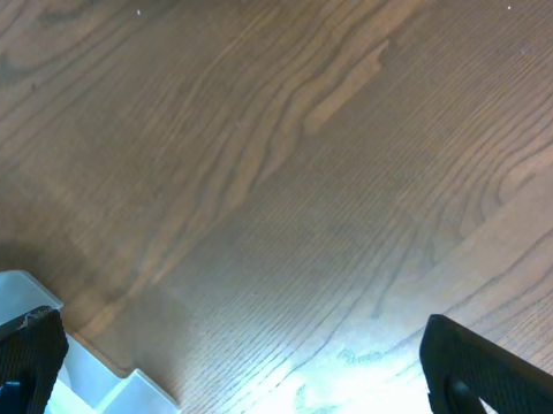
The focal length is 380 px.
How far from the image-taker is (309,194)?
38.1 cm

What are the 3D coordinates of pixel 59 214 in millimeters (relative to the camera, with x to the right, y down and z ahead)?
(-231, 8, 374)

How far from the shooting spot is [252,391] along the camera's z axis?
38.7 centimetres

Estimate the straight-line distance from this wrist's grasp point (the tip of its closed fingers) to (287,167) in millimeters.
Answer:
295

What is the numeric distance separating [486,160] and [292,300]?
236 mm

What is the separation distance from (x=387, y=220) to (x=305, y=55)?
18.3 cm

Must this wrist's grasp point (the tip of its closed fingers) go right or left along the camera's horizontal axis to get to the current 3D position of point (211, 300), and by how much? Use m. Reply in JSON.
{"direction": "left", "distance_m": 0.058}

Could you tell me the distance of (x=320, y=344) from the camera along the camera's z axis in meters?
0.387

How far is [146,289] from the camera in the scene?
38.0 cm

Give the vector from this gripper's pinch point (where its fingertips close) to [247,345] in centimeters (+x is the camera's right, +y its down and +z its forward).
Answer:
(-2.1, 10.9, 29.1)

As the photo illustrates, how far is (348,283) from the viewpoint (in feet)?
1.267

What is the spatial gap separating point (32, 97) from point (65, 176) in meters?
0.092

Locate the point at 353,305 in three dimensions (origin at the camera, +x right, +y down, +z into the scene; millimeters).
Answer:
(76, 99, 387)

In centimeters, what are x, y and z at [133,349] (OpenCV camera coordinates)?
(-15.2, 15.1, 38.2)

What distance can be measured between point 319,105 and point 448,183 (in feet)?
0.487

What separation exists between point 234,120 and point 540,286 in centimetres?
34.5

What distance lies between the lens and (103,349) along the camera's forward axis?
381mm

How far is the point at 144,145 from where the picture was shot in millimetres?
374

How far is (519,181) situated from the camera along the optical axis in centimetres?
38.8

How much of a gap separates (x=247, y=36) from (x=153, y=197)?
0.189 meters

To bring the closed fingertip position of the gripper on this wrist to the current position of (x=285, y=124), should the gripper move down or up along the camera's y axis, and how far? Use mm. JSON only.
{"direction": "up", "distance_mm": 117}

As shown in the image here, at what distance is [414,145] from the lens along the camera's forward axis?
383mm
